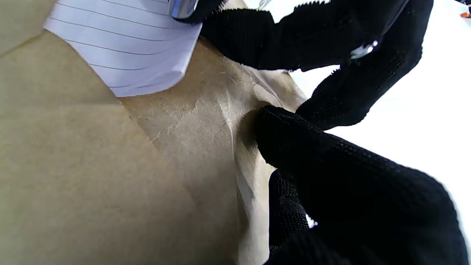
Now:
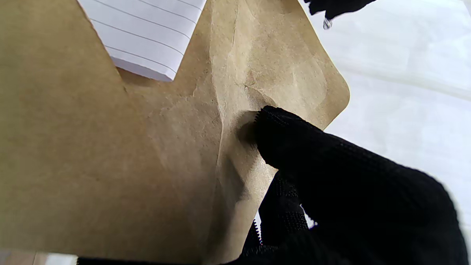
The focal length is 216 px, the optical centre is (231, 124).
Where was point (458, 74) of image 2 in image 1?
[446, 90]
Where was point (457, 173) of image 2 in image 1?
[453, 190]
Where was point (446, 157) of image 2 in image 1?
[441, 173]
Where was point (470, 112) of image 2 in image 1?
[461, 127]
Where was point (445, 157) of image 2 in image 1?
[440, 174]
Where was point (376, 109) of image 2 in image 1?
[369, 126]
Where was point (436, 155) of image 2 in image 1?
[431, 172]
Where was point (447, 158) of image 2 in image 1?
[442, 174]
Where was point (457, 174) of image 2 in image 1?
[452, 191]
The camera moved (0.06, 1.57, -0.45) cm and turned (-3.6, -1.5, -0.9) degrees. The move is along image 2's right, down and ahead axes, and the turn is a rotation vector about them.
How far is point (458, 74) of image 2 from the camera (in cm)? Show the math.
In image 1: (446, 90)
Lens distortion: too large to triangulate
Estimated depth ≈ 61.3 cm
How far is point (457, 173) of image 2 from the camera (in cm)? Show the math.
In image 1: (453, 190)
Lens distortion: too large to triangulate
Estimated depth ≈ 49.3 cm
